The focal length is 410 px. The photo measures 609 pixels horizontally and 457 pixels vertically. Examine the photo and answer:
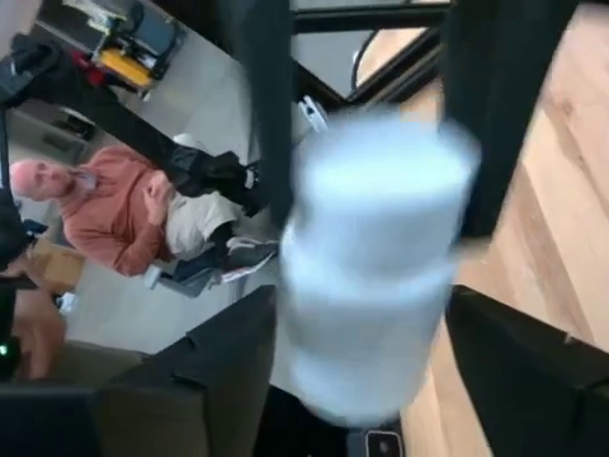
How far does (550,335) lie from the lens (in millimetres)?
72

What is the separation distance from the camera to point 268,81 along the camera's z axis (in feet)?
0.247

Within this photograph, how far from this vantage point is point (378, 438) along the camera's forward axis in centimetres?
35.9

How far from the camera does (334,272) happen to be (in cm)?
7.5

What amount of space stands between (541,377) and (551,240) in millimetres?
323

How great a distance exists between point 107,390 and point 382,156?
2.24 inches

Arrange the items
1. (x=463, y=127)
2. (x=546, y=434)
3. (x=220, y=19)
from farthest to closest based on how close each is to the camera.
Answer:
(x=220, y=19)
(x=463, y=127)
(x=546, y=434)

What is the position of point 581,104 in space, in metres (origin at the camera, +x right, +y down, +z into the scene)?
(0.252, -0.113, 0.360)

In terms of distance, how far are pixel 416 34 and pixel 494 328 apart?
1.832 ft

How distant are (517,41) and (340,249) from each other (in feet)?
0.169

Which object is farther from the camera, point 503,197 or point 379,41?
point 379,41

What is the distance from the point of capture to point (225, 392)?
2.63 inches

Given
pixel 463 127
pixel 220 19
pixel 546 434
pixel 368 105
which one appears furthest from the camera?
pixel 368 105

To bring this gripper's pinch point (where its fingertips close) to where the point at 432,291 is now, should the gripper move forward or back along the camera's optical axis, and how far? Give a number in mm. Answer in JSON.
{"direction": "back", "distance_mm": 32}

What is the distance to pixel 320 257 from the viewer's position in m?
0.076

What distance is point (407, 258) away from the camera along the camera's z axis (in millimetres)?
73

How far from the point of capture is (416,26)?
18.03 inches

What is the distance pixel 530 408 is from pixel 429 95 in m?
0.505

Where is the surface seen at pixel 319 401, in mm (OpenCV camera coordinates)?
(4, 42, 98)

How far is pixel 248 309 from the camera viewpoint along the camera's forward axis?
0.288 feet

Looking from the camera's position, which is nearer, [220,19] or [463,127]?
[463,127]

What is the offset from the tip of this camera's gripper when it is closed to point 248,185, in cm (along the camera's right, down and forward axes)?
(-11.3, -9.3, 61.3)

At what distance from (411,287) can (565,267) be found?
315 mm

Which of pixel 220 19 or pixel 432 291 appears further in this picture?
pixel 220 19

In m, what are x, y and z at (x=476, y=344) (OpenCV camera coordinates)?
(0.037, 0.025, 0.087)

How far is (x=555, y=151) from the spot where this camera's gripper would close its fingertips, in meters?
0.346

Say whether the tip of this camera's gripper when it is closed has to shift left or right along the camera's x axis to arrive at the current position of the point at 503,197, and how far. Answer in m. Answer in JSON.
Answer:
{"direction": "right", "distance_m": 0.024}
